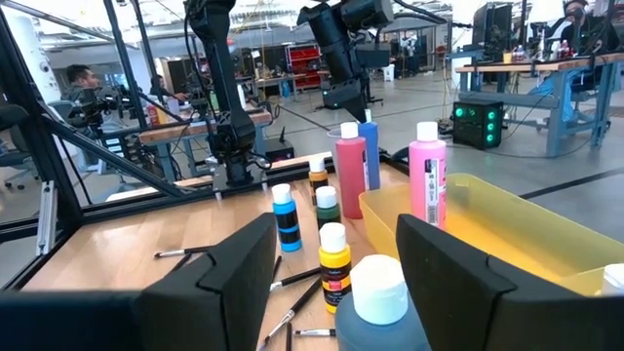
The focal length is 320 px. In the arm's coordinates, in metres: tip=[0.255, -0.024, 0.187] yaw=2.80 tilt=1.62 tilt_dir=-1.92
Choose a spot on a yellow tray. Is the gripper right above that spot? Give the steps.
Yellow tray: pixel (553, 248)
Where the gripper would land: below the picture
Gap right in the picture ≈ 0.247 m
Gap up in the picture ≈ 0.222 m
Picture right, in the arm's axes = (cos(yaw), sin(yaw)) = (cos(2.80), sin(2.80)) = (-0.942, 0.335)
Picture up, in the arm's axes = (-sin(yaw), cos(yaw)) = (-0.335, -0.942)
Move = gap right × picture right + gap up × picture up = 0.247 × (-0.942, 0.335) + 0.222 × (-0.335, -0.942) = (-0.307, -0.126) m
New position = tip + move = (0.255, -0.024) + (-0.307, -0.126) = (-0.052, -0.150) m
Distance to move = √((-0.307)² + (-0.126)²) = 0.332 m
Lined up (within 0.02 m)? 0.332 ≥ 0.02, so no
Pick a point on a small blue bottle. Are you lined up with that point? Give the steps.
Small blue bottle: pixel (285, 206)
Where the gripper would land: below the picture
Gap right in the picture ≈ -0.066 m
Gap up in the picture ≈ 0.323 m
Picture right, in the arm's axes = (cos(yaw), sin(yaw)) = (cos(2.80), sin(2.80)) = (-0.942, 0.335)
Picture up, in the arm's axes = (-sin(yaw), cos(yaw)) = (-0.335, -0.942)
Move = gap right × picture right + gap up × picture up = -0.066 × (-0.942, 0.335) + 0.323 × (-0.335, -0.942) = (-0.046, -0.326) m
New position = tip + move = (0.255, -0.024) + (-0.046, -0.326) = (0.209, -0.350) m
Distance to move = √((-0.046)² + (-0.326)²) = 0.329 m
Lined up (within 0.02 m)? 0.329 ≥ 0.02, so no
